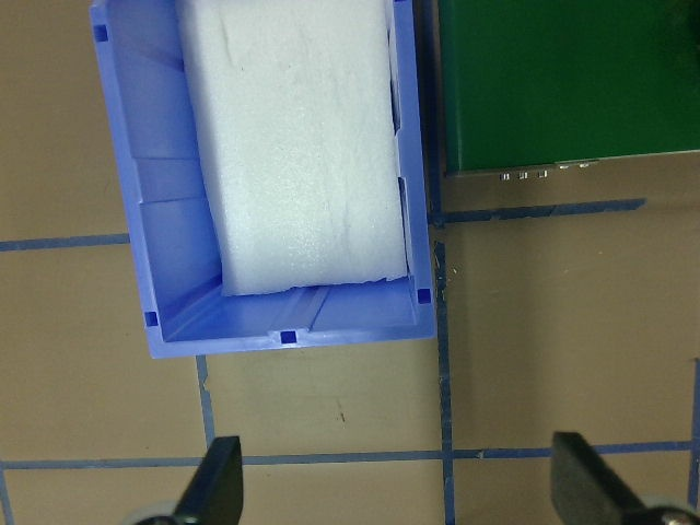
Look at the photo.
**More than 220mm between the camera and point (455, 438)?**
yep

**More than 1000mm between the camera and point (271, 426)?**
nope

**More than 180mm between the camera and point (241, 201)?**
yep

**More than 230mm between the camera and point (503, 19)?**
yep

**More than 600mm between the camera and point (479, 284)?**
nope

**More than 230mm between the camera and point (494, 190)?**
yep

